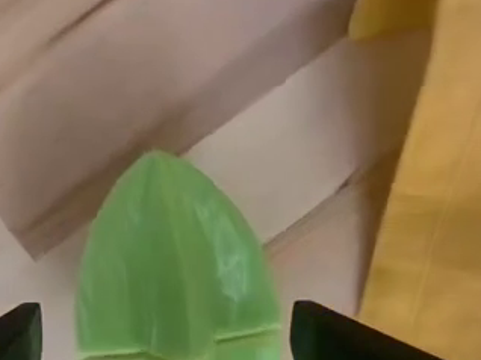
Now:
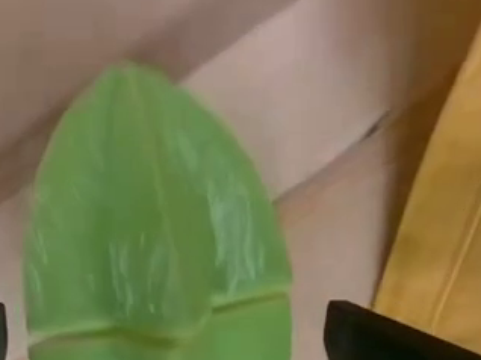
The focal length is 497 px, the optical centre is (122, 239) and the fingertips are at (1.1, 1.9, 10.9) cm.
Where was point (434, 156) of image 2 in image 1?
[393, 207]
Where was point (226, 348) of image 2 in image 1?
out of view
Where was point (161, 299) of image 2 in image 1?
[178, 332]
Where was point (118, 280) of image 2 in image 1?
[147, 317]
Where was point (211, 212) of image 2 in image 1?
[218, 266]
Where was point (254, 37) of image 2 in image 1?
[248, 113]
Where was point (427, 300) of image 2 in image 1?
[398, 321]
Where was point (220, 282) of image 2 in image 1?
[222, 320]
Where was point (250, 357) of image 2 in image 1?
out of view
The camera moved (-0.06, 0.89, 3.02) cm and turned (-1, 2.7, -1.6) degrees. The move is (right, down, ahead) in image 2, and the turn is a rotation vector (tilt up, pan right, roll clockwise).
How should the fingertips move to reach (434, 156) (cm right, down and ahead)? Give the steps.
Same point in image 1: (393, 207)
Lens distortion: small
Without the rotation = (393, 207) rotated by (1, -2.7, 1.6) degrees = (365, 206)
Parallax in x = 365 - 434 = -69 px
Pixels from centre = 365 - 122 = 243 px
Depth = (focal length * move right - pixels from centre * move ahead) / parallax = (497 * (-0.06) - 243 * 3.02) / (-69) = (-29.82 - 733.86) / (-69) = -763.68 / (-69) = 11.1 cm
Right of the camera = (x - centre x) * depth / focal length = (434 - 122) * 11.1 / 497 = 7.0 cm
Down from the camera = (y - centre y) * depth / focal length = (156 - 239) * 11.1 / 497 = -1.9 cm
From the fingertips = (right, down, depth) - fingertips = (7.0, -1.9, 11.1) - (1.1, 1.9, 10.9) = (5.9, -3.8, 0.2) cm
If I closed now, would that point be between the fingertips? no
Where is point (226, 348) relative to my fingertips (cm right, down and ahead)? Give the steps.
Same point in image 1: out of view, so can't triangulate
Depth ≈ 9.5 cm
Right of the camera = (x - centre x) * depth / focal length = (226 - 122) * 9.5 / 497 = 2.0 cm
Down from the camera = (y - centre y) * depth / focal length = (348 - 239) * 9.5 / 497 = 2.1 cm
From the fingertips = (right, down, depth) - fingertips = (2.0, 2.1, 9.5) - (1.1, 1.9, 10.9) = (0.9, 0.2, -1.4) cm
If I closed now, would that point be between the fingertips? yes
